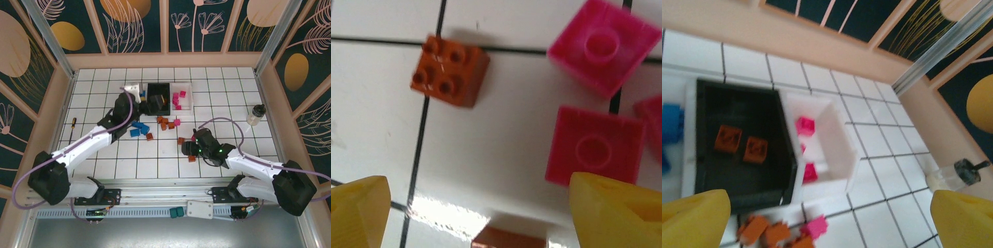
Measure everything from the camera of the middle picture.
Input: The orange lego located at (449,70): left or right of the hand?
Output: Left
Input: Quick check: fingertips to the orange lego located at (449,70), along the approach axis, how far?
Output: About 0.055 meters
